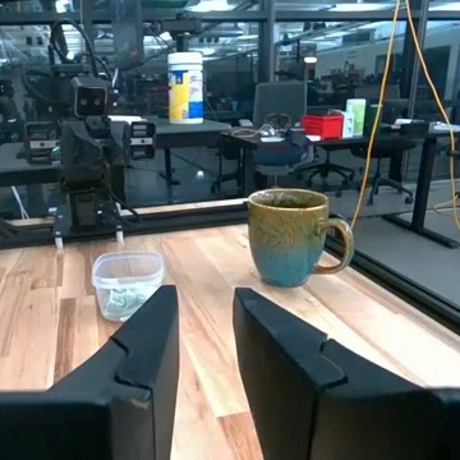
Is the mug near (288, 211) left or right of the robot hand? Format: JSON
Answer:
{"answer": "right"}
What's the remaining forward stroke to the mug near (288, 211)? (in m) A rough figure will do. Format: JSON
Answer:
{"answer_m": 0.37}
